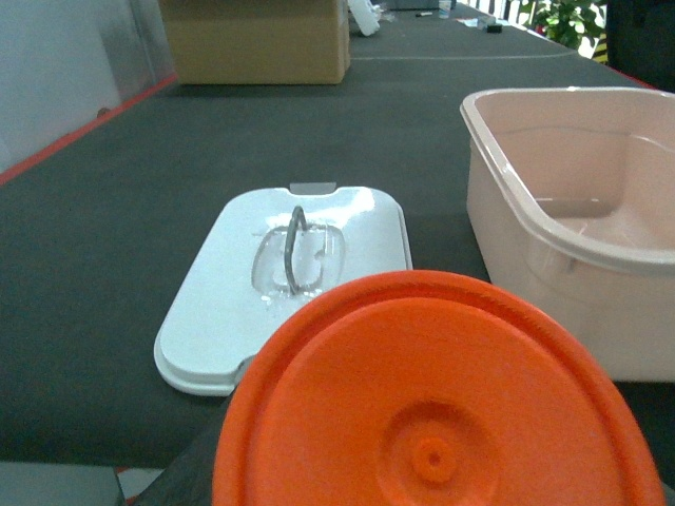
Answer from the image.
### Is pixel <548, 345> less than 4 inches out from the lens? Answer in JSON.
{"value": true}

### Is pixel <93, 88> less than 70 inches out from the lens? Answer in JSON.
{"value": true}

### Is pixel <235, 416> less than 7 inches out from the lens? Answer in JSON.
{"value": true}

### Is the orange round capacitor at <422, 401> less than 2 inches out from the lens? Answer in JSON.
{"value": false}

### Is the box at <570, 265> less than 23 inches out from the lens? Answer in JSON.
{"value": true}

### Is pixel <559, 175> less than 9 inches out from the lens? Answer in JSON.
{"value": false}

